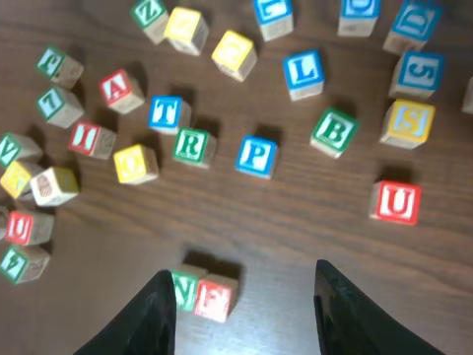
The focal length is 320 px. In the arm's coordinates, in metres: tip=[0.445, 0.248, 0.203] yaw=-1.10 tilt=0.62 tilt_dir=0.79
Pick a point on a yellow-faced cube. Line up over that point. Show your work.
Yellow-faced cube: at (235, 58)
Where the gripper would land: (285, 248)
Gap right in the image: about -0.041 m
Gap up in the image: about 0.171 m
Image right, in the arm's axes = (cos(yaw), sin(yaw)) = (cos(-1.10), sin(-1.10)) = (0.454, -0.891)
Image up, in the arm's axes = (-sin(yaw), cos(yaw)) = (0.891, 0.454)
Move = gap right * image right + gap up * image up = -0.041 * (0.454, -0.891) + 0.171 * (0.891, 0.454) = (0.134, 0.114) m
New position = tip + move = (0.445, 0.248) + (0.134, 0.114) = (0.579, 0.362) m
Length of the move = sqrt(0.134^2 + 0.114^2) = 0.176 m
Lined up to begin with (within 0.02 m)? 0.176 >= 0.02, so no
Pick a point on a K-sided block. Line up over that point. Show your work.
K-sided block: at (57, 65)
Where the gripper would land: (285, 248)
Gap right in the image: about -0.234 m
Gap up in the image: about 0.186 m
Image right, in the arm's axes = (cos(yaw), sin(yaw)) = (cos(-1.10), sin(-1.10)) = (0.454, -0.891)
Image up, in the arm's axes = (-sin(yaw), cos(yaw)) = (0.891, 0.454)
Move = gap right * image right + gap up * image up = -0.234 * (0.454, -0.891) + 0.186 * (0.891, 0.454) = (0.059, 0.293) m
New position = tip + move = (0.445, 0.248) + (0.059, 0.293) = (0.504, 0.541) m
Length of the move = sqrt(0.059^2 + 0.293^2) = 0.299 m
Lined up to begin with (within 0.02 m)? 0.299 >= 0.02, so no
